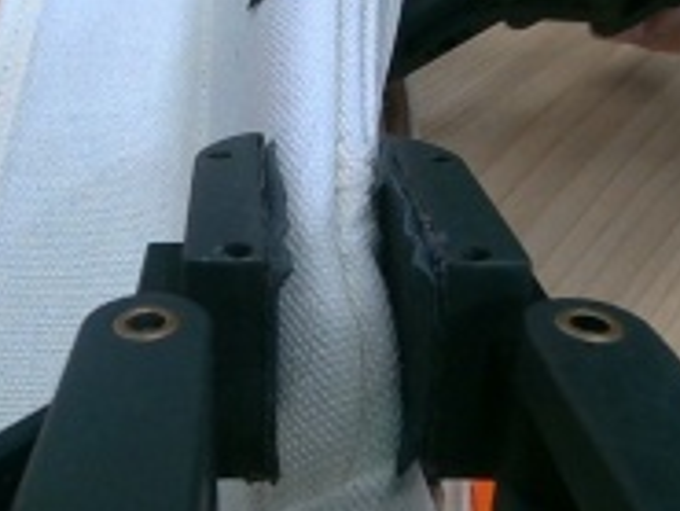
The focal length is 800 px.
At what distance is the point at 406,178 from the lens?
0.341ft

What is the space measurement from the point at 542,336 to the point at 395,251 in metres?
0.028

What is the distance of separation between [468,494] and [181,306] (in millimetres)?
128

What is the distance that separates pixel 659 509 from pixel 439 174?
0.056 meters

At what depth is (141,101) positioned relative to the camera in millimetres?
197

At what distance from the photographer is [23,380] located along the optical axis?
160 millimetres

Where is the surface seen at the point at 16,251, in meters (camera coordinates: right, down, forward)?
(-0.072, -0.001, 0.172)

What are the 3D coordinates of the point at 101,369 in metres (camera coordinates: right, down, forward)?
(-0.021, 0.010, 0.069)

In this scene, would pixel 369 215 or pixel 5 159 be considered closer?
pixel 369 215

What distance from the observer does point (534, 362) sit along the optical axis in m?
0.075

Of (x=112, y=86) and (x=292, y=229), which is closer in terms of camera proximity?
(x=292, y=229)

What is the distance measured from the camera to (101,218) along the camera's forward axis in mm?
181

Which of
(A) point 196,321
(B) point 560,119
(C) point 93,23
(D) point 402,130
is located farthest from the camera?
(B) point 560,119

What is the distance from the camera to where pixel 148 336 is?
74 mm

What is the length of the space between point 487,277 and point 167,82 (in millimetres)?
139

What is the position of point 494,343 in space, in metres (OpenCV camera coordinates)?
(0.016, 0.009, 0.087)

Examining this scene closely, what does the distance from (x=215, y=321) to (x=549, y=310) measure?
0.034 m

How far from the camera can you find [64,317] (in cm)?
16.9

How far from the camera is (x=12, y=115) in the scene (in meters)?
0.187

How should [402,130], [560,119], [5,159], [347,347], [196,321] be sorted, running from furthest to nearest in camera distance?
[560,119], [402,130], [5,159], [347,347], [196,321]

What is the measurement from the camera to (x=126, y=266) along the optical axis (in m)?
0.176

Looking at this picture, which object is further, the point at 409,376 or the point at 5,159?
the point at 5,159

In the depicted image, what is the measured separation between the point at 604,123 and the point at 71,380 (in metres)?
0.241
